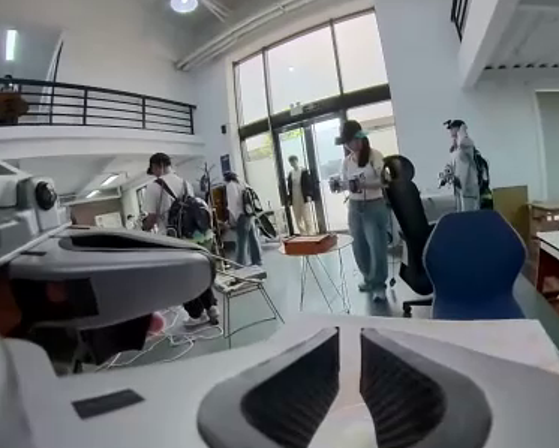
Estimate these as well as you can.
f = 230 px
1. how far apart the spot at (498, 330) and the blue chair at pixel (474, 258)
0.55 meters
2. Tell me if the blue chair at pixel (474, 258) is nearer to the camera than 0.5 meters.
No
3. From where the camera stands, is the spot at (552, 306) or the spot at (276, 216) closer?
The spot at (552, 306)
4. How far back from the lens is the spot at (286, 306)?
2.21 meters
